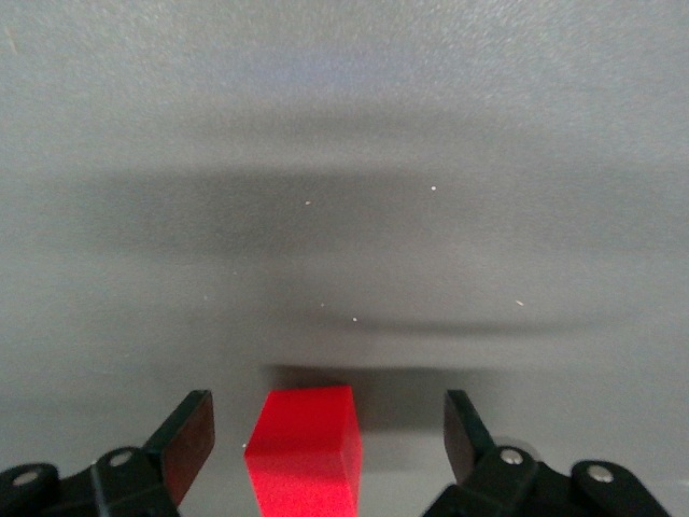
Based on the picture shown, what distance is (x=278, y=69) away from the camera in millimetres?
130

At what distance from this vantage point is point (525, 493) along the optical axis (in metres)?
0.093

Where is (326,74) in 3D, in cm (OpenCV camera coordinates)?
(-0.6, -5.8, 12.9)

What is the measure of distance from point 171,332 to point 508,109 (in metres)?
0.145

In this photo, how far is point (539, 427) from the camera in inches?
6.52

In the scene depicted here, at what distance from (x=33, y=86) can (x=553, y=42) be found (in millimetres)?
165

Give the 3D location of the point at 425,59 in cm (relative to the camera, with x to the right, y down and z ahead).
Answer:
(2.4, -6.1, 12.6)

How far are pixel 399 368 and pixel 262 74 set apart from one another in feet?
0.378

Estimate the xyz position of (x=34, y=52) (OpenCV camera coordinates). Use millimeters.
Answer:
(-100, -67, 133)

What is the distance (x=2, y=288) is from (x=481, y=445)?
0.601 ft

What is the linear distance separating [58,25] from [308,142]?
86mm

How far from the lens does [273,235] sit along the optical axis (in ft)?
0.483

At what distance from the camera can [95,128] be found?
0.457 ft

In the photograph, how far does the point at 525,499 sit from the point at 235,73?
0.141 meters

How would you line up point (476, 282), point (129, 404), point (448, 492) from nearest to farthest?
1. point (448, 492)
2. point (476, 282)
3. point (129, 404)

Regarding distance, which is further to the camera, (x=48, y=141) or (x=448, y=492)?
(x=48, y=141)

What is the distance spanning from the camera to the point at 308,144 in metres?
0.136

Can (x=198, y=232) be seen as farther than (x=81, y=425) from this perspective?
No

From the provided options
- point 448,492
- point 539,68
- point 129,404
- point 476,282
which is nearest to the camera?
point 448,492

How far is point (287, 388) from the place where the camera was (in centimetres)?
16.7

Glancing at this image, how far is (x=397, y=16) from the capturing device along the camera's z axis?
4.83 inches

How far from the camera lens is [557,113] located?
0.420 feet

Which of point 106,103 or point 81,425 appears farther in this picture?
point 81,425
